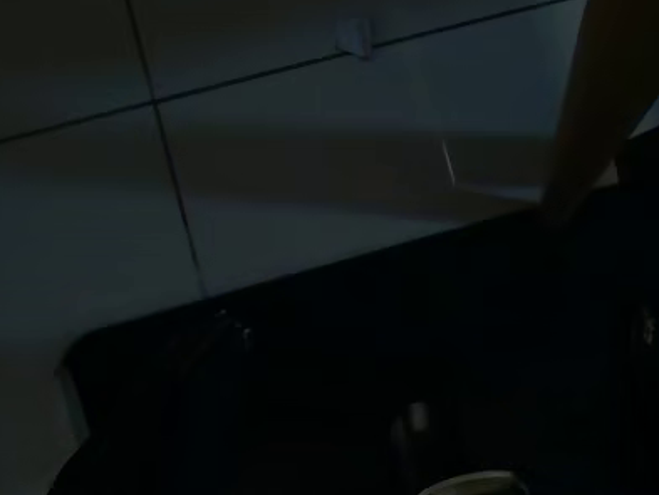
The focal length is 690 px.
Which of the spot at pixel x=438, y=188 and the spot at pixel x=639, y=26 is at the greater distance from the camera?
(A) the spot at pixel x=438, y=188
(B) the spot at pixel x=639, y=26
A
Check: the spot at pixel x=401, y=69 nearer than 20 inches to camera?
(A) Yes
(B) No
B
Between the spot at pixel x=639, y=26 and the spot at pixel x=438, y=188, what's the distance?
(A) 37 inches
(B) 17 inches
(C) 25 inches
(D) 11 inches
B
need distance the spot at pixel x=384, y=121 to the spot at pixel x=401, y=69
(A) 4 inches
(B) 2 inches
B
